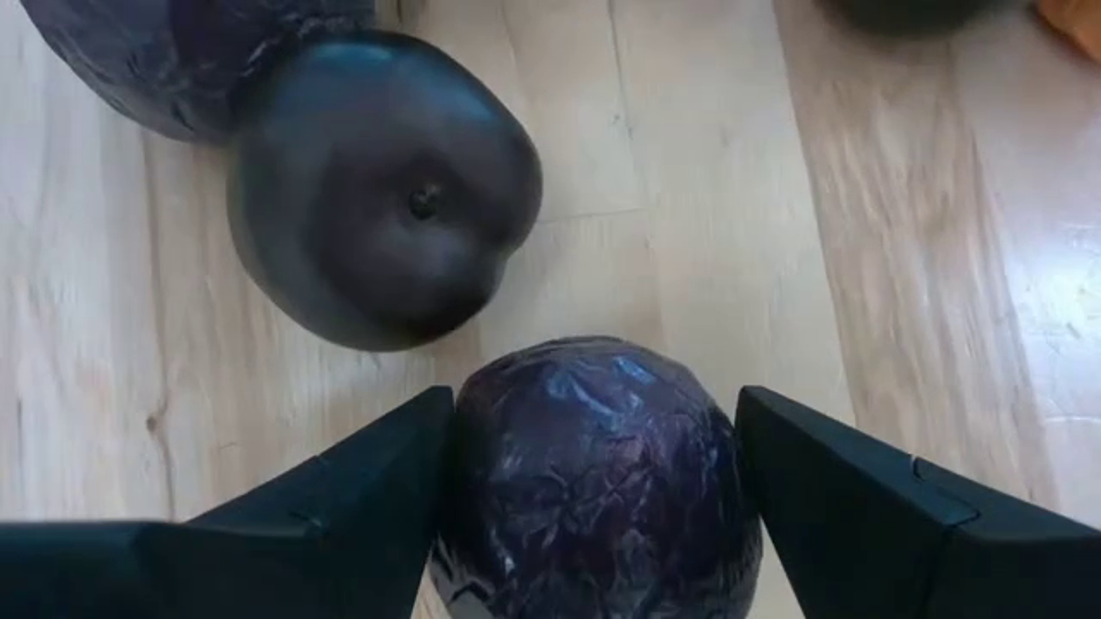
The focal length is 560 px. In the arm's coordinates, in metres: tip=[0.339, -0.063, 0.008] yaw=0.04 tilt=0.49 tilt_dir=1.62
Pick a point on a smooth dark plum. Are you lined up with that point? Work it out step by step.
Smooth dark plum: pixel (381, 186)
Going straight down, the gripper lands at: (605, 411)
Offset right in the image ≈ -0.037 m
Offset up in the image ≈ 0.035 m
Image right, in the arm's axes = (cos(yaw), sin(yaw)) = (cos(0.04), sin(0.04)) = (0.999, 0.040)
Image up, in the arm's axes = (-sin(yaw), cos(yaw)) = (-0.040, 0.999)
Move = offset right · image right + offset up · image up = -0.037 · (0.999, 0.040) + 0.035 · (-0.040, 0.999) = (-0.038, 0.033) m
Goal = tip + move = (0.339, -0.063) + (-0.038, 0.033) = (0.301, -0.030) m
Distance to move = √((-0.038)² + 0.033²) = 0.050 m
Lined up (within 0.02 m)? 0.050 ≥ 0.02, so no
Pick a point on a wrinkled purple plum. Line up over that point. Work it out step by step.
Wrinkled purple plum: pixel (599, 473)
Going straight down, the gripper lands at: (605, 411)
Offset right in the image ≈ -0.002 m
Offset up in the image ≈ -0.009 m
Image right, in the arm's axes = (cos(yaw), sin(yaw)) = (cos(0.04), sin(0.04)) = (0.999, 0.040)
Image up, in the arm's axes = (-sin(yaw), cos(yaw)) = (-0.040, 0.999)
Move = offset right · image right + offset up · image up = -0.002 · (0.999, 0.040) + (-0.009) · (-0.040, 0.999) = (-0.002, -0.009) m
Goal = tip + move = (0.339, -0.063) + (-0.002, -0.009) = (0.337, -0.072) m
Distance to move = √((-0.002)² + (-0.009)²) = 0.009 m
Lined up already (within 0.02 m)? 0.009 < 0.02, so yes
